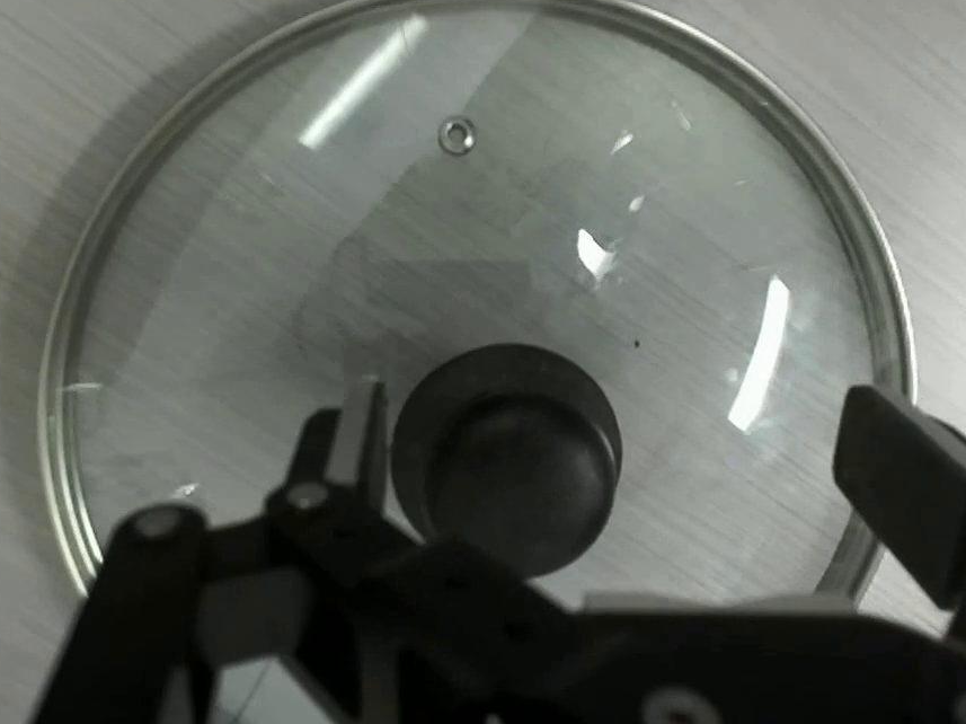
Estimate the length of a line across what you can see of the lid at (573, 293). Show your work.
Real size ≈ 24.2 cm
Edge pixels: (70, 271), (904, 309)
Apparent size = √((904 - 70)² + (309 - 271)²) = 835 px
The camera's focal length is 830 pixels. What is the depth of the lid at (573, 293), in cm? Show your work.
Distance = focal length · real size / apparent size = 830 · 24.2 / 835 = 24.1 cm
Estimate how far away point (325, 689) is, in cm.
11.1
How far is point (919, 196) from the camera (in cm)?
24.5
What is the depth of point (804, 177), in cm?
24.1
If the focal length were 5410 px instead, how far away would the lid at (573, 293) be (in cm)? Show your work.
Distance = focal length · real size / apparent size = 5410 · 24.2 / 835 = 156.8 cm
